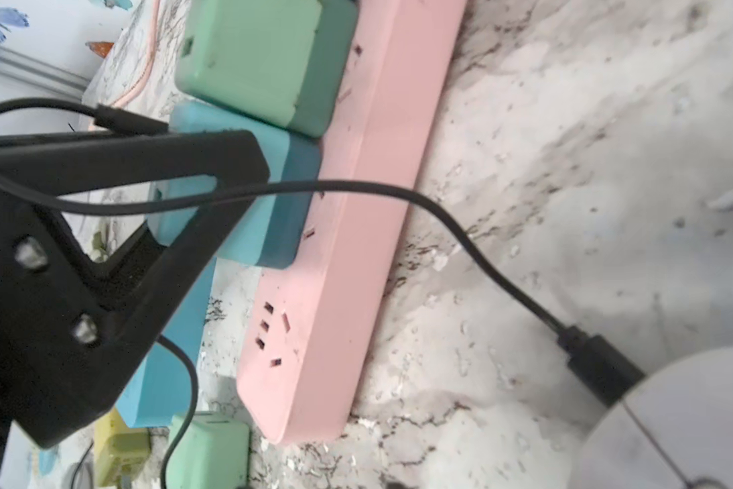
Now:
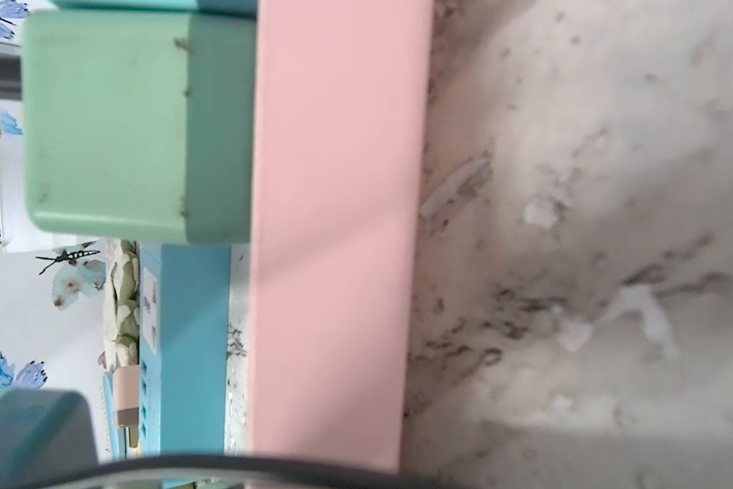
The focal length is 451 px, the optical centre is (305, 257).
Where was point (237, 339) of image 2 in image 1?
[217, 307]
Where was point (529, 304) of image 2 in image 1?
[421, 250]
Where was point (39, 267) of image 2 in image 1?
out of view
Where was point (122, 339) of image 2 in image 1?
hidden
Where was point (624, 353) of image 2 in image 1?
[460, 267]
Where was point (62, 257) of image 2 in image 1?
hidden
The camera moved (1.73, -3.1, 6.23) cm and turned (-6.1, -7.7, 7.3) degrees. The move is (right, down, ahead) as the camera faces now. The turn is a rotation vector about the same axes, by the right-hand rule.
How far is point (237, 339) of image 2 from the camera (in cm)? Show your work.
Match in image 1: (217, 307)
Lens distortion: small
With the camera's turn undone = (217, 307) rotated by (6.1, 7.7, -7.3) degrees = (283, 265)
Parallax in y = 265 - 339 = -74 px
Pixels from centre = 265 - 257 = 8 px
Depth = (focal length * move down - pixels from centre * move ahead) / parallax = (451 * (-3.1) - 8 * 6.23) / (-74) = (-1398.1 - 49.84) / (-74) = -1447.94 / (-74) = 19.6 cm
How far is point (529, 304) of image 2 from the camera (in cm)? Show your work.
Match in image 1: (421, 250)
Lens distortion: small
With the camera's turn undone = (421, 250) rotated by (6.1, 7.7, -7.3) degrees = (485, 181)
Parallax in y = 181 - 304 = -123 px
Pixels from centre = 181 - 257 = -76 px
Depth = (focal length * move down - pixels from centre * move ahead) / parallax = (451 * (-3.1) - (-76) * 6.23) / (-123) = (-1398.1 - (-473.48)) / (-123) = -924.62 / (-123) = 7.5 cm
